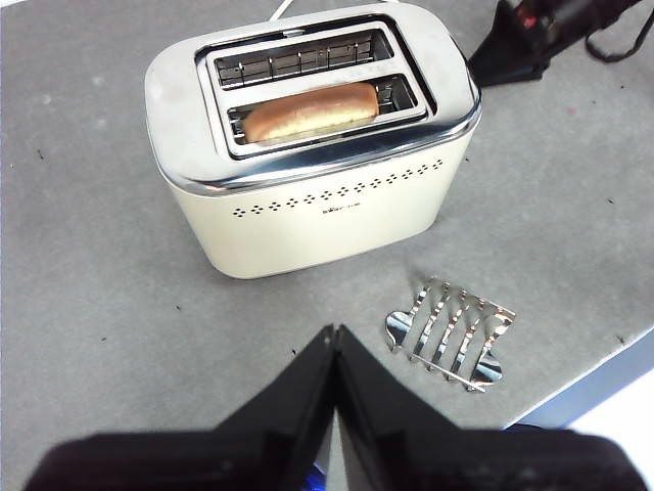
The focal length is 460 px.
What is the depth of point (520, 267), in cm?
49.2
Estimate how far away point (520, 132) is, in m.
0.569
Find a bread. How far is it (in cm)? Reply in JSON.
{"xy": [339, 104], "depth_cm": 33.3}
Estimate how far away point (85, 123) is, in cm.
56.0
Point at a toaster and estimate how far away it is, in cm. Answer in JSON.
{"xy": [308, 198], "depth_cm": 34.4}
